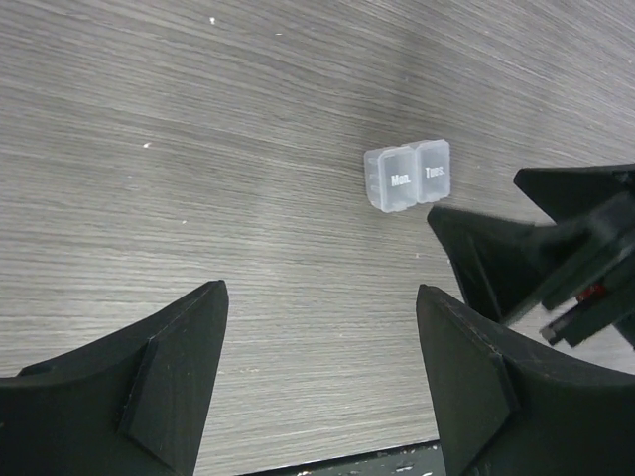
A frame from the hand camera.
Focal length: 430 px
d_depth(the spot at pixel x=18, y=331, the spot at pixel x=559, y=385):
16.0 cm.
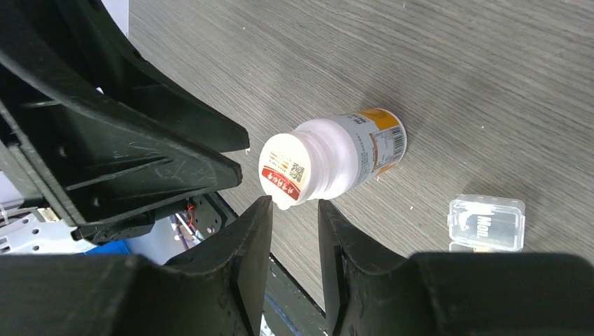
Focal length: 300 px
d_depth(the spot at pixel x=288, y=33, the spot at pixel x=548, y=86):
10.8 cm.
